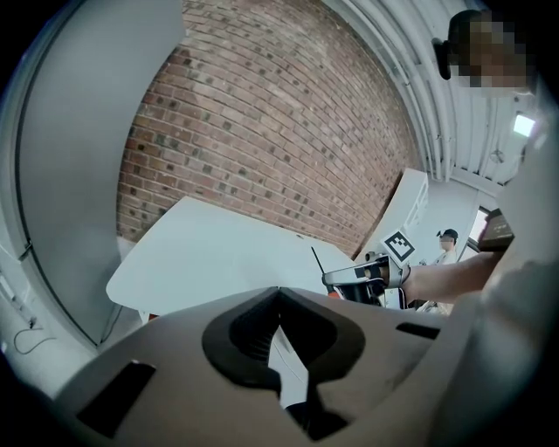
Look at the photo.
- Give me the depth of the brick wall at pixel 261,114. (in mm) Digits only.
= 566
- The spot at 379,201 — depth in mm? Digits only.
= 1264
- depth from camera for the spot at 266,278
(in mm) Digits only.
= 381
